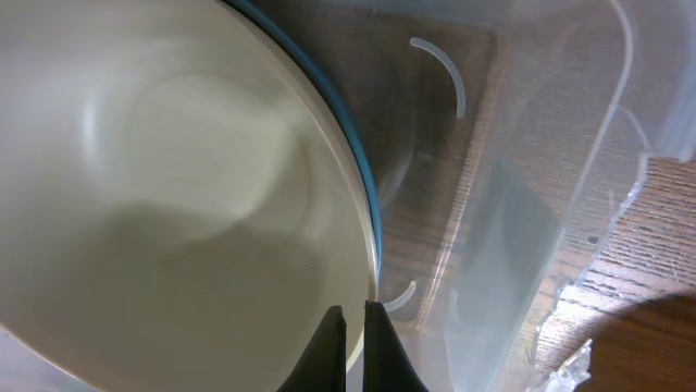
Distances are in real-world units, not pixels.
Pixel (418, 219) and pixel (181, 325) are 0.128 meters apart.
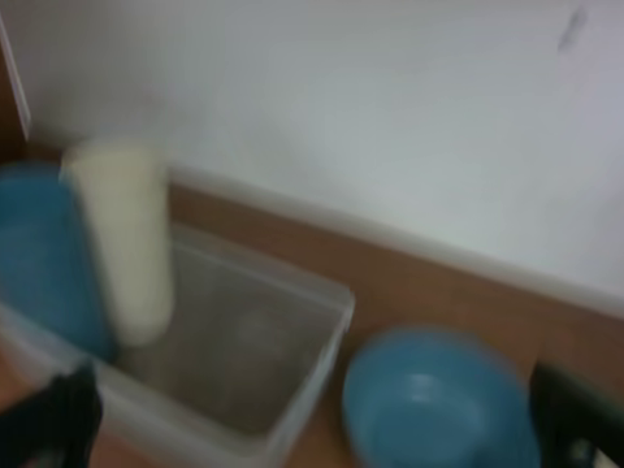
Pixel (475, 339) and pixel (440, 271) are 0.142 meters apart.
